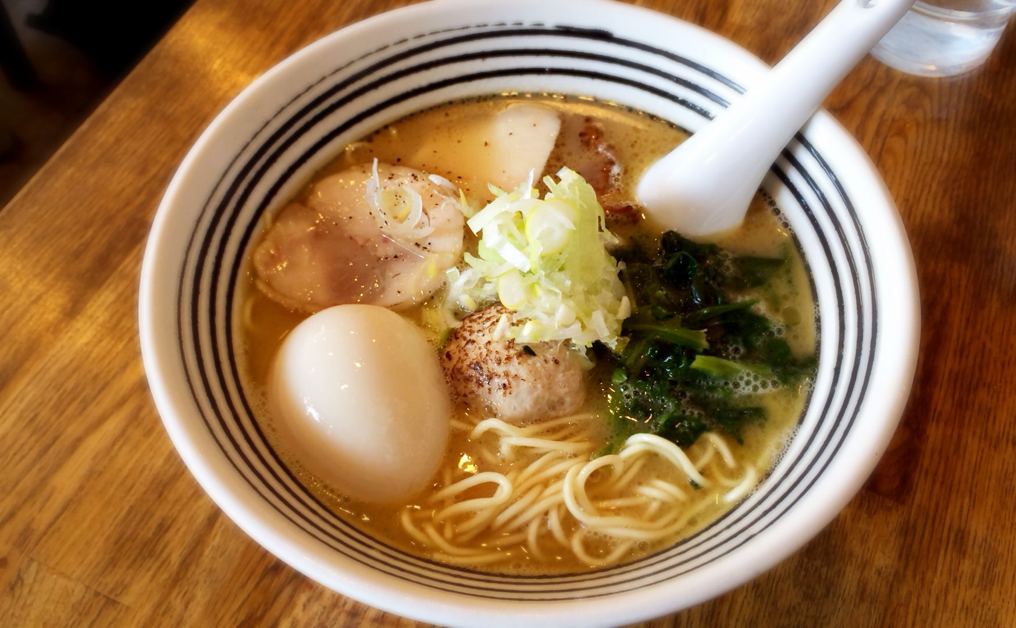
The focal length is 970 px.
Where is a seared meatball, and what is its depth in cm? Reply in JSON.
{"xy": [510, 372], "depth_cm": 25.5}
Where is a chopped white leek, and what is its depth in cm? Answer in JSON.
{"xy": [545, 265], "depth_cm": 25.8}
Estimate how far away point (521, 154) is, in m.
0.296
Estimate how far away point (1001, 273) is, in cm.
26.6
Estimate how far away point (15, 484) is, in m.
0.243
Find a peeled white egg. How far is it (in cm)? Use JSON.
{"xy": [362, 402], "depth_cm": 24.1}
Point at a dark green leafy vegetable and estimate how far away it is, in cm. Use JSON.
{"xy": [695, 342], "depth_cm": 26.1}
